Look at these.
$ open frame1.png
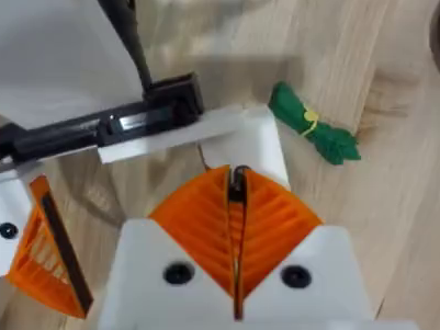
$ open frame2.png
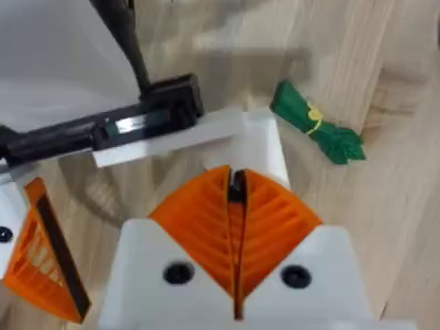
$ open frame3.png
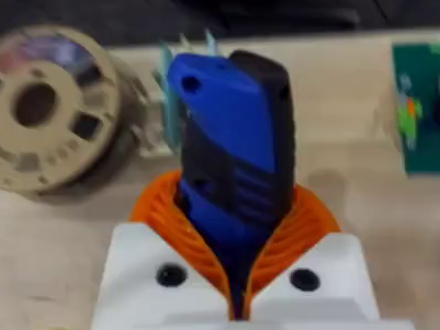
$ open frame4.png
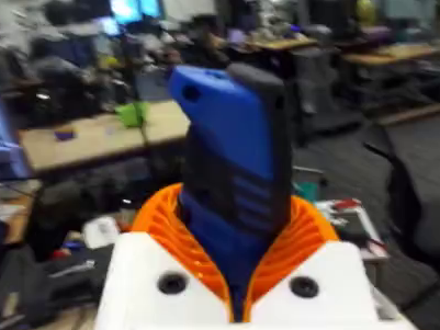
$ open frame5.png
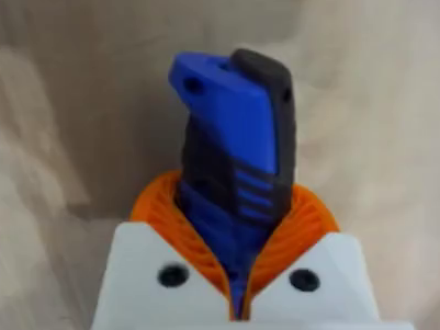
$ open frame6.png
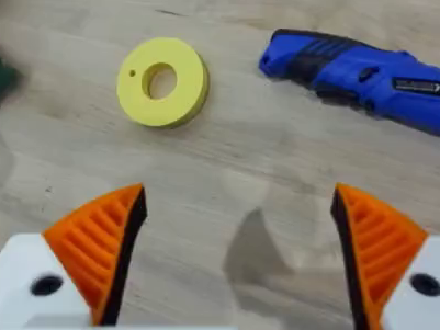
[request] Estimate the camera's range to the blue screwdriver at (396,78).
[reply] 30.5 centimetres
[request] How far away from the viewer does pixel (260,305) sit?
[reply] 34.4 centimetres
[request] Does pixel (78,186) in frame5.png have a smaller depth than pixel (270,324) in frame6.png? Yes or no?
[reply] yes
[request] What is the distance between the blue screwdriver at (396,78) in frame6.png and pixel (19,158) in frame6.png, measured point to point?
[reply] 37.7 centimetres
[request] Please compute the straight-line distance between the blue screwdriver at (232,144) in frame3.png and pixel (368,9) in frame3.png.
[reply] 156.3 centimetres
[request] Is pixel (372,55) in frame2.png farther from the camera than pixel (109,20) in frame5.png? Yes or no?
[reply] yes
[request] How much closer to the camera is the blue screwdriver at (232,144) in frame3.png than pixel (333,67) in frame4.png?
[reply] 473.7 centimetres
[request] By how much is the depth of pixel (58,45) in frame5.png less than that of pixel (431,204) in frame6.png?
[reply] 15.8 centimetres
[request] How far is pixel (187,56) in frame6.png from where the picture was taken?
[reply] 38.2 centimetres
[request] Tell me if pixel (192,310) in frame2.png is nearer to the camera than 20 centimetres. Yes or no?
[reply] yes
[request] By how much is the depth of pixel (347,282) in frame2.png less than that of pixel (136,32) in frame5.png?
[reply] 4.0 centimetres
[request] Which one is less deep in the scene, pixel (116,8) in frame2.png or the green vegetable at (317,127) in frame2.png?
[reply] pixel (116,8) in frame2.png
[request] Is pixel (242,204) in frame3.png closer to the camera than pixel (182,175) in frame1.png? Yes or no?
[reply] yes
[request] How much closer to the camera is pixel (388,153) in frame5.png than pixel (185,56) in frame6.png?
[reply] 13.1 centimetres
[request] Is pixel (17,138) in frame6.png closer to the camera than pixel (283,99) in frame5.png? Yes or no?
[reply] no
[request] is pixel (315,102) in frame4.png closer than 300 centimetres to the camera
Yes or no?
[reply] no
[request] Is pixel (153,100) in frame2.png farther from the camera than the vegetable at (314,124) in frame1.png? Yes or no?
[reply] no
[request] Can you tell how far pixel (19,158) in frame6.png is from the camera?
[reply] 43.2 centimetres
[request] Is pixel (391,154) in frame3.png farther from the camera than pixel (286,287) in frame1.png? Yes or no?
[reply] yes
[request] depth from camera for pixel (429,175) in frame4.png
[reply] 316.5 centimetres
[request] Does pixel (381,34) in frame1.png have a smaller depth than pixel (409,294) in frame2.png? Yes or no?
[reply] yes
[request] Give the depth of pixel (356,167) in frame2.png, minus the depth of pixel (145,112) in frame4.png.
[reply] -238.0 centimetres
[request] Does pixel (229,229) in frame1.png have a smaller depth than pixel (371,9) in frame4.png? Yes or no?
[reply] yes
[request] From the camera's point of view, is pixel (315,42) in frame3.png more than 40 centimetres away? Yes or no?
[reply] yes
